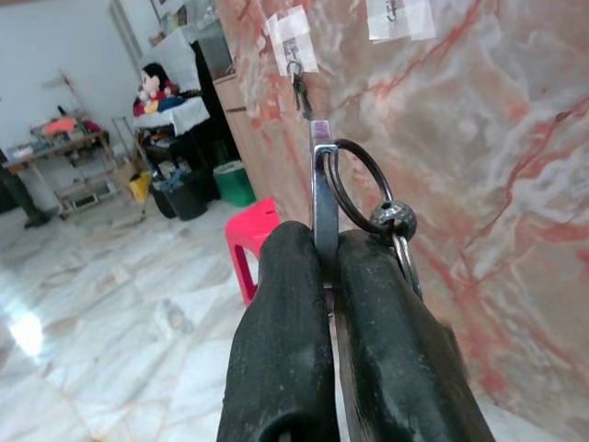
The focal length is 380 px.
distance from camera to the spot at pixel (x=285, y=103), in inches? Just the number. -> 28.3
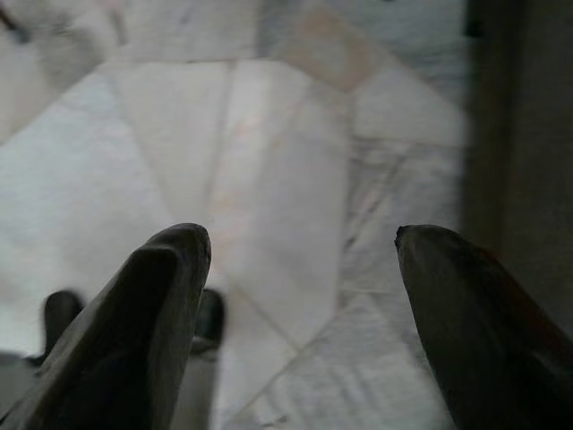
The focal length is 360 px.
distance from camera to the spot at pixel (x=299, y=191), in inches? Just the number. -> 26.0
